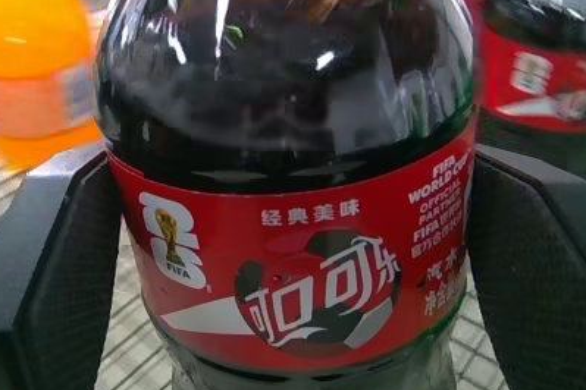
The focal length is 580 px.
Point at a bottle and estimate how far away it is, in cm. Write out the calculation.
Position in the image: (334, 274)
Edge pixels: (102, 127), (473, 127)
Size in pixels = 473 - 102 = 371 px
True size ≈ 5.0 cm
Depth = focal length · true size / size in pixels = 580 · 5.0 / 371 = 7.8 cm
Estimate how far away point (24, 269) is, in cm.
6.4
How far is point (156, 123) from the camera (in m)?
0.073
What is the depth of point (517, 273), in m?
0.078
